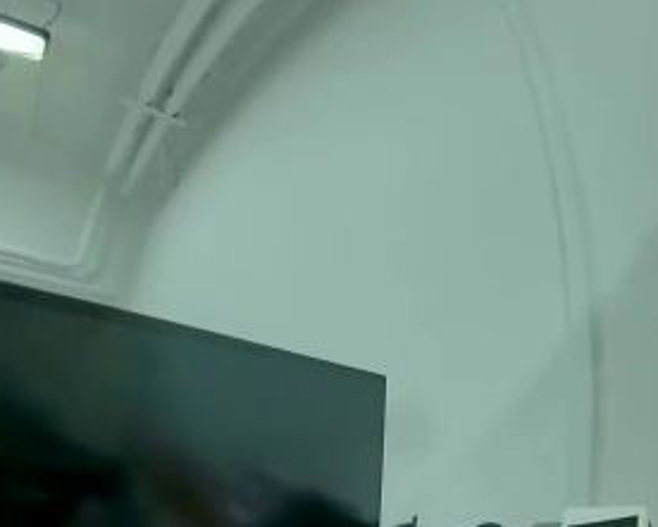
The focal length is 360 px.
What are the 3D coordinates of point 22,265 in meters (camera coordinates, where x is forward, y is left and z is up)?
(2.220, 2.198, 0.124)

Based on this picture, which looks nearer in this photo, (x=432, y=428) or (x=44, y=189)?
(x=432, y=428)

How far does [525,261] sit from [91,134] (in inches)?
130.64

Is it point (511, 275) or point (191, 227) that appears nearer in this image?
point (511, 275)

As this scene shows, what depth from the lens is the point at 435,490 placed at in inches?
17.93

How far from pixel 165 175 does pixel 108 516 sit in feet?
10.26

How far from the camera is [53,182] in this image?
2.70 meters

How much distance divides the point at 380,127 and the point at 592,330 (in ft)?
2.41

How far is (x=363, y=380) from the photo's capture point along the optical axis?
27.0 cm

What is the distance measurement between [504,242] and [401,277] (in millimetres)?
208

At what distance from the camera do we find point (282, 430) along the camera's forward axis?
0.20 m

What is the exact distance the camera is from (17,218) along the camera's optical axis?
2472mm

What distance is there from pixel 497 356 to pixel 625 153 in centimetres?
36.1

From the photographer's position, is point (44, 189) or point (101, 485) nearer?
point (101, 485)

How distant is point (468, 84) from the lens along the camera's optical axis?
77.3cm

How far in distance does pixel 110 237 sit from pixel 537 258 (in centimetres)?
314.8

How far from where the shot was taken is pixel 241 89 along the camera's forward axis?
2218 millimetres

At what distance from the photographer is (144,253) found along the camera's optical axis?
2.80m

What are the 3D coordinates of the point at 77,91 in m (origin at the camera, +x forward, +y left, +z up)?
(2.437, 1.828, 1.394)

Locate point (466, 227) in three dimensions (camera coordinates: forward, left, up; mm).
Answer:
(629, -238, 70)

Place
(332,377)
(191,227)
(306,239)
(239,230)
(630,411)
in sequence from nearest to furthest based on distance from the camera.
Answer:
(332,377) < (630,411) < (306,239) < (239,230) < (191,227)

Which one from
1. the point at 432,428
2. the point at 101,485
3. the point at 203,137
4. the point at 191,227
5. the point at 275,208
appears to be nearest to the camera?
the point at 101,485

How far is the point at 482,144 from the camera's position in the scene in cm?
67.6
